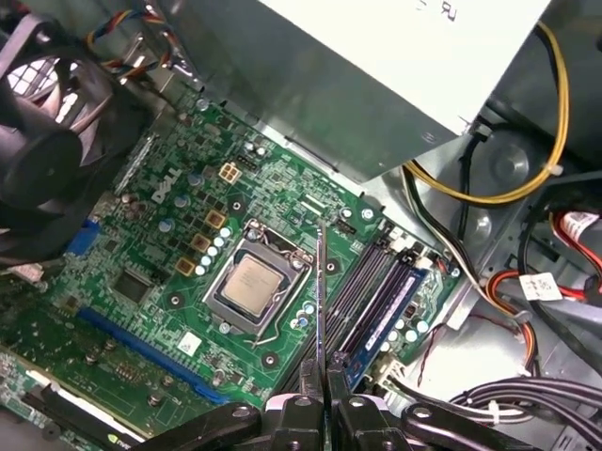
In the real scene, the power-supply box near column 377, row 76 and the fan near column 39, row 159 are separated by 12.6 cm, point to point.
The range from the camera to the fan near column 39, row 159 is 13.9 cm.
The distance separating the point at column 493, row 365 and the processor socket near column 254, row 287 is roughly 18.8 cm.
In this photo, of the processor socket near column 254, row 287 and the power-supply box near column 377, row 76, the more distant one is the processor socket.
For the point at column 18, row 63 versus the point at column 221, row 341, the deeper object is the point at column 221, row 341.
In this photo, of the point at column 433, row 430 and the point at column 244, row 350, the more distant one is the point at column 244, row 350.
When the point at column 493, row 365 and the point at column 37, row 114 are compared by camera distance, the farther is the point at column 493, row 365.
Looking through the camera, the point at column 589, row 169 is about 25.2 cm away.
